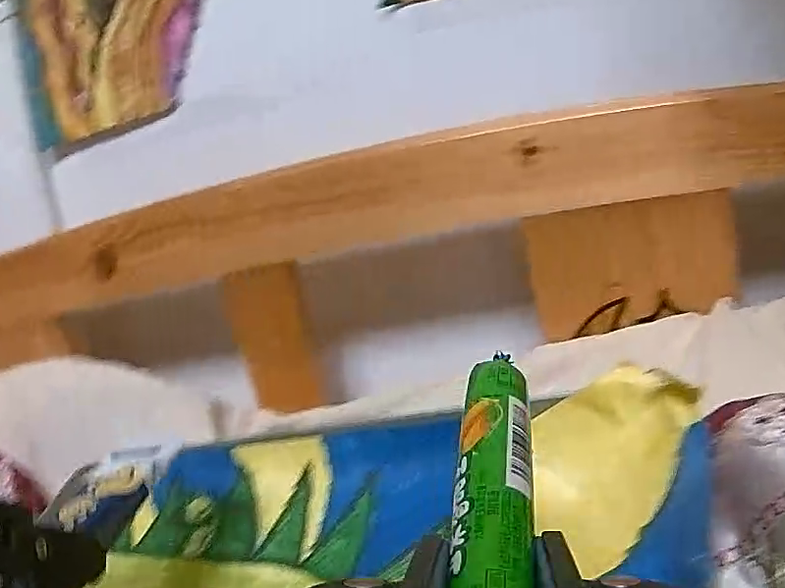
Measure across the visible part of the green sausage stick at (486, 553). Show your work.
Physical size ≈ 1.5 cm
Edge pixels: (449, 553), (534, 553)
Size in pixels = 534 - 449 = 85 px
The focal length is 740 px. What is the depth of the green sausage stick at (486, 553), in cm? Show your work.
Depth = focal length * physical size / size in pixels = 740 * 1.5 / 85 = 13.1 cm
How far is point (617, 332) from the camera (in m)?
0.40
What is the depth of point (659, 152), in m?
0.38
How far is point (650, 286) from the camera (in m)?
0.41
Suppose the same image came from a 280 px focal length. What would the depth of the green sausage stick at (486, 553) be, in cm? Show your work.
Depth = focal length * physical size / size in pixels = 280 * 1.5 / 85 = 4.9 cm
